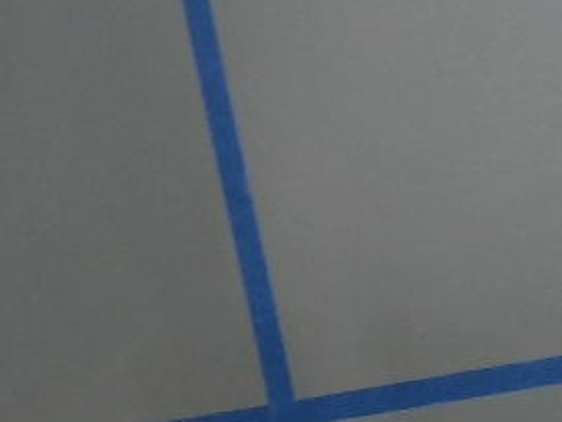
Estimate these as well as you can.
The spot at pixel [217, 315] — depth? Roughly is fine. 36 cm
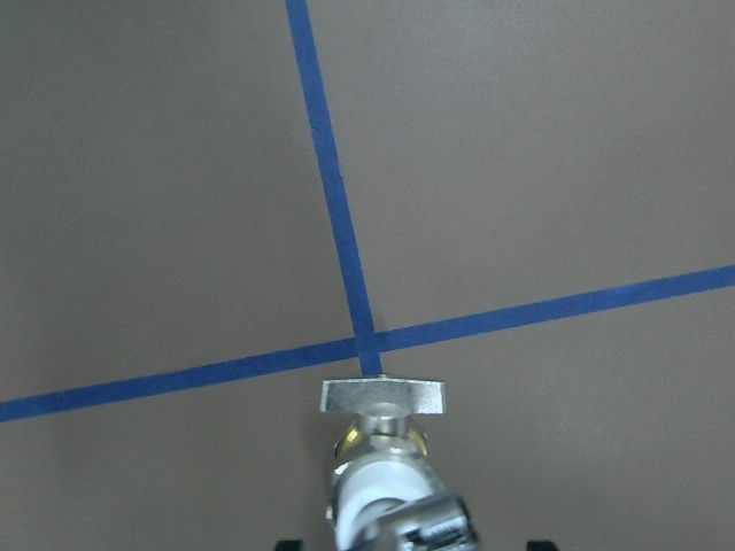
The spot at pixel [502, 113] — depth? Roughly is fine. 26 cm
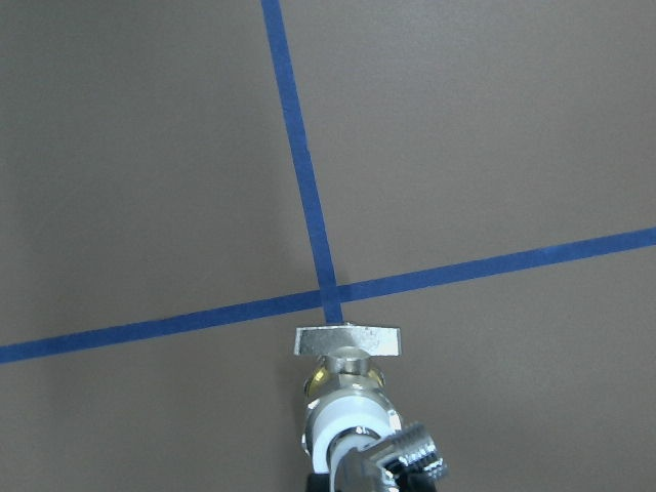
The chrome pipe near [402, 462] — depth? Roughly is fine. 15 cm
